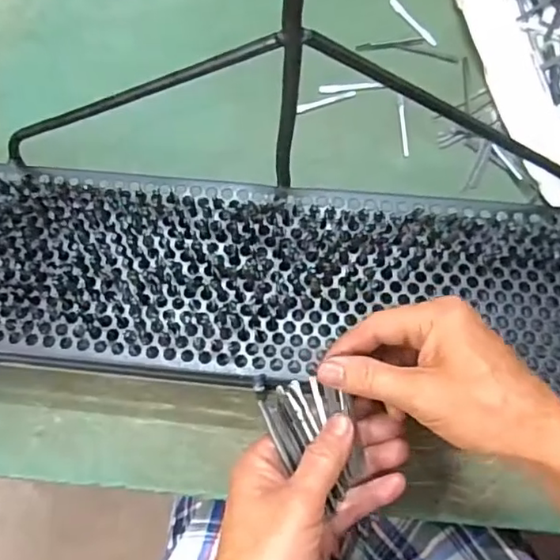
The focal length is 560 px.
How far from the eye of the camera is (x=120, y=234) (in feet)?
1.307

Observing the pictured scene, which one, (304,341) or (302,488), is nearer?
(302,488)

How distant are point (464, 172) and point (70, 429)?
15.26 inches

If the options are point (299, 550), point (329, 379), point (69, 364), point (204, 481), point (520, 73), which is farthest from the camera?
point (520, 73)

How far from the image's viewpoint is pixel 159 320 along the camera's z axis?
38.0 cm

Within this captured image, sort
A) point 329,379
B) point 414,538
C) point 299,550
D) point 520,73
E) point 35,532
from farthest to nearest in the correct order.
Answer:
point 35,532 > point 520,73 > point 414,538 > point 329,379 > point 299,550

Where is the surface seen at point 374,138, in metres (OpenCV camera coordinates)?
(0.089, -0.133, 0.530)

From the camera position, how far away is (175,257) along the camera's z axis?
396 mm

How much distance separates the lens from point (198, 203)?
0.410 m

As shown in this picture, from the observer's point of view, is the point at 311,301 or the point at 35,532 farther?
the point at 35,532

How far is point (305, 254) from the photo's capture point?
0.400 m

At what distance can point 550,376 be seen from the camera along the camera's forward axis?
381 mm

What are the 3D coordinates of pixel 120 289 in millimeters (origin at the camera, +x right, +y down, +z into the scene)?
(-111, 6, 386)

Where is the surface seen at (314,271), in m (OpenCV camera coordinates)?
(0.023, -0.006, 0.395)

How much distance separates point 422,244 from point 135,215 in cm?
20.6

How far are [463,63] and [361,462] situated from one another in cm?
39.5

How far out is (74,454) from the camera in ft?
1.357

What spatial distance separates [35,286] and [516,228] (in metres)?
0.339

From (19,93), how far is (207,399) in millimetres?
347

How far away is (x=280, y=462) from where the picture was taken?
0.321 metres

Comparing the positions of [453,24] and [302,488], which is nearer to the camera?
[302,488]

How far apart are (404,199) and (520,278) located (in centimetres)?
9.5

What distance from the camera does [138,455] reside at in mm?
416
